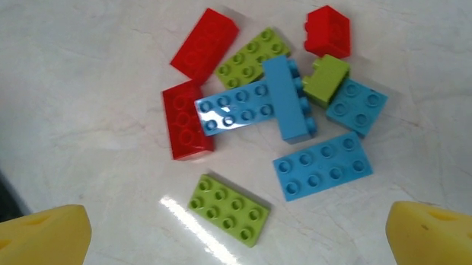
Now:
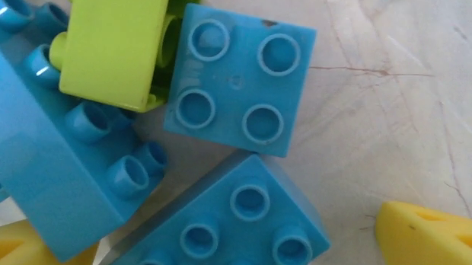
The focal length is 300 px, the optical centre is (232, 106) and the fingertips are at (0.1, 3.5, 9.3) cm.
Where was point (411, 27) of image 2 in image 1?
[432, 111]
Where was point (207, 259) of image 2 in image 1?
[326, 160]
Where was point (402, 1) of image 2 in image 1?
[430, 100]
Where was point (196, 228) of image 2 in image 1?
[326, 147]
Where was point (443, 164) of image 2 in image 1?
[435, 171]
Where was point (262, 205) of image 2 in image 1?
[352, 146]
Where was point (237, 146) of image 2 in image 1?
[349, 124]
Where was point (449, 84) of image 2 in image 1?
[445, 137]
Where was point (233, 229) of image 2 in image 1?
[340, 151]
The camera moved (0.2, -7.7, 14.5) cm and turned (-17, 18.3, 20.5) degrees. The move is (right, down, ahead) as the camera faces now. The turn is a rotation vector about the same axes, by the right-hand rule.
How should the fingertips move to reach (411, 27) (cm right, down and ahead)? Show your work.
Match in image 1: (432, 111)
Lens distortion: small
With the camera's turn undone = (432, 111) rotated by (17, -18.3, -20.5) degrees = (299, -24)
Disparity in x = 299 - 411 = -112 px
Pixels from centre = 299 - 232 = 67 px
Depth = (focal length * move right - pixels from centre * move ahead) / disparity = (300 * 0.2 - 67 * 14.5) / (-112) = (60 - 971.5) / (-112) = -911.5 / (-112) = 8.1 cm
Right of the camera = (x - centre x) * depth / focal length = (411 - 232) * 8.1 / 300 = 4.8 cm
Down from the camera = (y - centre y) * depth / focal length = (27 - 106) * 8.1 / 300 = -2.1 cm
Offset = (right, down, depth) - fingertips = (4.8, -2.1, 8.1) - (0.1, 3.5, 9.3) = (4.7, -5.6, -1.2) cm
Would the fingertips close on that exact spot? no
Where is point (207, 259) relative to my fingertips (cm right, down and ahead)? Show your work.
Match in image 1: (326, 160)
Lens distortion: small
With the camera's turn undone = (326, 160) rotated by (17, -18.3, -20.5) degrees = (225, 53)
Disparity in y = 53 - 259 = -206 px
Pixels from centre = 53 - 106 = -53 px
Depth = (focal length * move down - pixels from centre * move ahead) / disparity = (300 * (-7.7) - (-53) * 14.5) / (-206) = (-2310 - (-768.5)) / (-206) = -1541.5 / (-206) = 7.5 cm
Right of the camera = (x - centre x) * depth / focal length = (207 - 232) * 7.5 / 300 = -0.6 cm
Down from the camera = (y - centre y) * depth / focal length = (259 - 106) * 7.5 / 300 = 3.8 cm
Offset = (right, down, depth) - fingertips = (-0.6, 3.8, 7.5) - (0.1, 3.5, 9.3) = (-0.7, 0.3, -1.8) cm
Would the fingertips close on that exact spot? yes
